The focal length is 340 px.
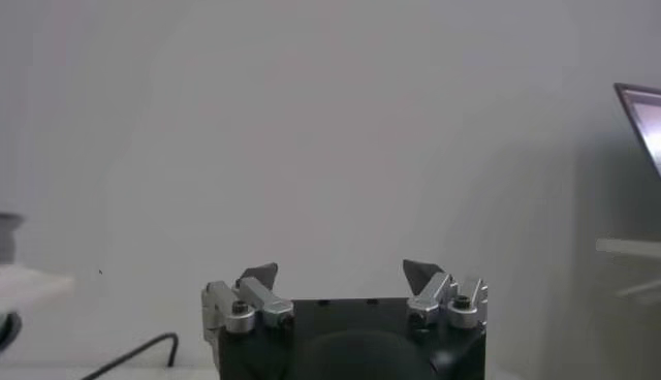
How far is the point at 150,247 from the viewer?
1.616 ft

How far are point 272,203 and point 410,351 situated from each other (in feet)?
1.36

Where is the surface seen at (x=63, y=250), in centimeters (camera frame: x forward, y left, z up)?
(48.0, 38.4, -7.7)

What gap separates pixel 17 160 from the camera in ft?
1.58

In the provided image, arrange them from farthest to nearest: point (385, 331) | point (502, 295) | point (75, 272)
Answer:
point (502, 295) > point (75, 272) > point (385, 331)

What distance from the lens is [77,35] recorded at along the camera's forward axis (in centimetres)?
49.4

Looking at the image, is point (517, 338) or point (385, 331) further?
point (517, 338)

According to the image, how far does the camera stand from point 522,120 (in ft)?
1.91

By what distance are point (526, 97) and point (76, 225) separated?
2.437ft

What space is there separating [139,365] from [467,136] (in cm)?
60.8

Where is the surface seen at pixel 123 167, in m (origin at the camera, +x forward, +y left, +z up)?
(0.496, 0.308, 0.042)

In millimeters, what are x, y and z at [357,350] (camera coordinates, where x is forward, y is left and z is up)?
(122, -9, -56)

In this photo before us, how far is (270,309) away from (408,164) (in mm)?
445

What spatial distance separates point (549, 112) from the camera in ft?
1.95

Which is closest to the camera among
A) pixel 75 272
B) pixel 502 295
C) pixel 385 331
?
pixel 385 331

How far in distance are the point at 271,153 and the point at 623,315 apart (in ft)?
2.22

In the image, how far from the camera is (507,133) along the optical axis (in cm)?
57.8

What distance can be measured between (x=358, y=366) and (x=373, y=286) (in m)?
0.43

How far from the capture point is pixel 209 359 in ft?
1.61

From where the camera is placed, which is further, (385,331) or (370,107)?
(370,107)

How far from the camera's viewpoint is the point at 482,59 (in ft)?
1.88

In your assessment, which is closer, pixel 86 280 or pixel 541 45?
pixel 86 280

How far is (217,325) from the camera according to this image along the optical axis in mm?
156
